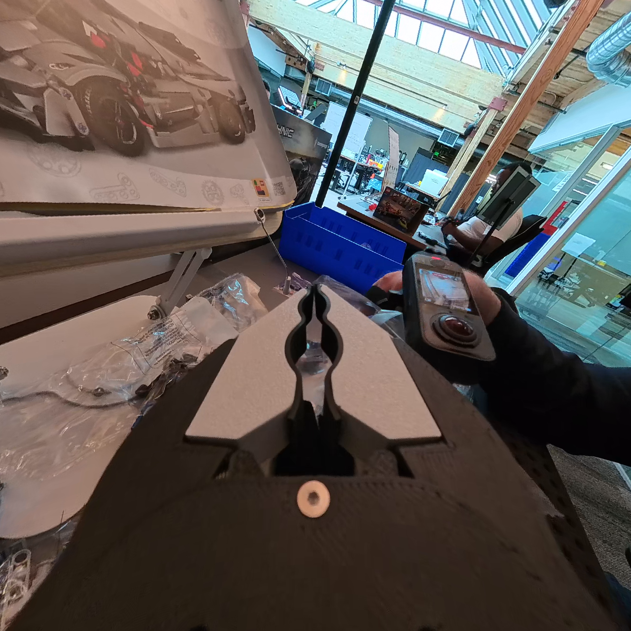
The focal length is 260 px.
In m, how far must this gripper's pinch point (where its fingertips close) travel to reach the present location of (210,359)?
0.080

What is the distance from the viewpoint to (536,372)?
0.348 metres

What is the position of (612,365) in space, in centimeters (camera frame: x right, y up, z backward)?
(324.2, -55.1, -289.4)

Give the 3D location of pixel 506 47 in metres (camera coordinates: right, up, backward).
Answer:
(3.194, 4.466, -4.417)

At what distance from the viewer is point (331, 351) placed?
102 millimetres

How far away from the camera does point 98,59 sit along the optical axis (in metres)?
0.144

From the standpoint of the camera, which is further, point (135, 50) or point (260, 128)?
point (260, 128)

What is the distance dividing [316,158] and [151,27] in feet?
1.724

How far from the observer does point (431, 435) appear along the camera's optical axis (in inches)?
2.52

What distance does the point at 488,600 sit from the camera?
0.126ft

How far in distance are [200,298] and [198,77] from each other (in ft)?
0.719

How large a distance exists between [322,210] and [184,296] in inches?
18.36

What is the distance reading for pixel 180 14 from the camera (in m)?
0.202

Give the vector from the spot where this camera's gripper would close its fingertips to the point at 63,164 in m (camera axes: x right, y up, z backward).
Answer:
(-0.115, 0.054, 0.031)

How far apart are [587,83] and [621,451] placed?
284.46 inches

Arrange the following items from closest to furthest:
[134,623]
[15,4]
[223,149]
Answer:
[134,623] < [15,4] < [223,149]

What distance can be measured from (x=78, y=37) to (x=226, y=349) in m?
0.186

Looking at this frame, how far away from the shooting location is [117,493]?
0.053 meters

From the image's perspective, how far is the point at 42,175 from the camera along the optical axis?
0.114 metres

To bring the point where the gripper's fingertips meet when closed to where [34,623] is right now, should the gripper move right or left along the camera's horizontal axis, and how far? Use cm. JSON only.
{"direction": "left", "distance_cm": 4.2}

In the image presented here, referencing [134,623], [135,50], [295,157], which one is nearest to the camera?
[134,623]

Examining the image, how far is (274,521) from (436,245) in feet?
6.325

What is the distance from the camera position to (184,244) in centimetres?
18.9

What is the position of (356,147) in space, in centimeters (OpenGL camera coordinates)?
(76.9, 313.9, -493.3)

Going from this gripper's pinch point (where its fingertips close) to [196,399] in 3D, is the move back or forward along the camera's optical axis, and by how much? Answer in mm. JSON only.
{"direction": "back", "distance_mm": 79}

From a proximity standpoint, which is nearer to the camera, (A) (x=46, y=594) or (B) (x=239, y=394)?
(A) (x=46, y=594)

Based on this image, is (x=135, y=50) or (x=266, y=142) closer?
(x=135, y=50)
